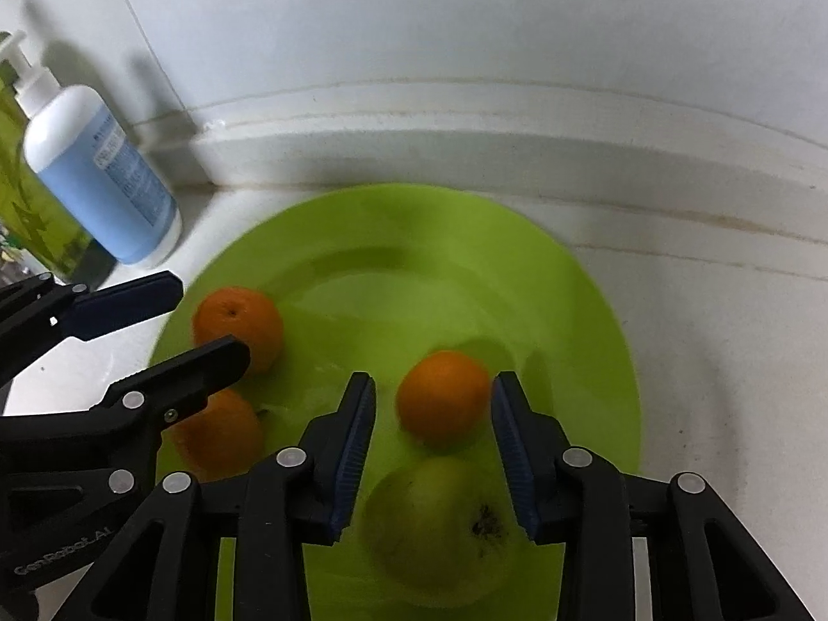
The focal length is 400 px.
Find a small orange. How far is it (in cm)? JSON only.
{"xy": [443, 397], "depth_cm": 12.2}
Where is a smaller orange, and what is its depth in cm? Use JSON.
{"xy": [219, 441], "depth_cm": 12.2}
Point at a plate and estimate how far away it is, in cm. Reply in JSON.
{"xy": [375, 276], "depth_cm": 18.8}
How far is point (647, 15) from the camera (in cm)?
12.1
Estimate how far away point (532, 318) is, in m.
0.157
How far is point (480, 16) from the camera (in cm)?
14.3
